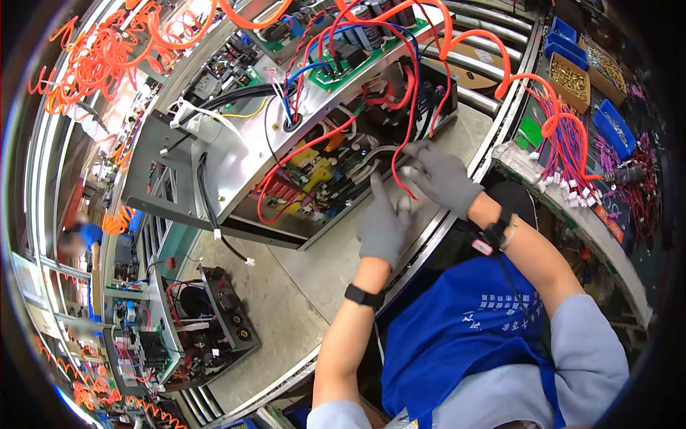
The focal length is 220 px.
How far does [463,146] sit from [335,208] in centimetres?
32.3

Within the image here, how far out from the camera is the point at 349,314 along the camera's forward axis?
29.8 centimetres

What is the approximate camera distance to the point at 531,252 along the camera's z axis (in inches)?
9.26

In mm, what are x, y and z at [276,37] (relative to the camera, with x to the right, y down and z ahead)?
(-97, -261, 259)

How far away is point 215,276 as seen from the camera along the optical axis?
0.548 meters

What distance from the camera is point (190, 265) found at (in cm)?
77.7

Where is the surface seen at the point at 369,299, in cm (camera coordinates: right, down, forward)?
(4.5, 14.0, 30.6)

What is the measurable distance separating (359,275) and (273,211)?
200 millimetres

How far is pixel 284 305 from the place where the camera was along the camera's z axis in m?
0.498

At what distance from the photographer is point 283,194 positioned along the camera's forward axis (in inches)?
13.92

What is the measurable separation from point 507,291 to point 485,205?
0.607ft

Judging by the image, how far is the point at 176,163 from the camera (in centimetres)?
31.4

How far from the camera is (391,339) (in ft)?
1.449

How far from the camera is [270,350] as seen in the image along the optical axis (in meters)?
0.474

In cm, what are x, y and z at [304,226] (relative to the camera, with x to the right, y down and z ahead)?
(-8.1, 4.7, 50.4)
